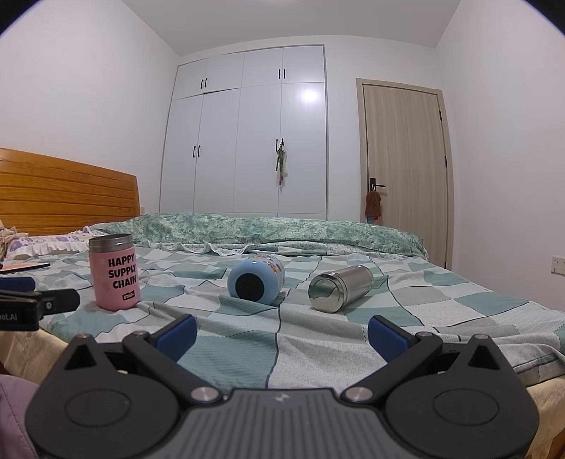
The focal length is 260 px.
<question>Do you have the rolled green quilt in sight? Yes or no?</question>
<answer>Yes.</answer>
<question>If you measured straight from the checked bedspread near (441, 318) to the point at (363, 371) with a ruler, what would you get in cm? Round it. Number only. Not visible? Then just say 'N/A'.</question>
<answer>19</answer>
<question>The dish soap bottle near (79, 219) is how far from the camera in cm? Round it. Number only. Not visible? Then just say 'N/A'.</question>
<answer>N/A</answer>
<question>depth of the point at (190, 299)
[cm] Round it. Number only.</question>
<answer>42</answer>
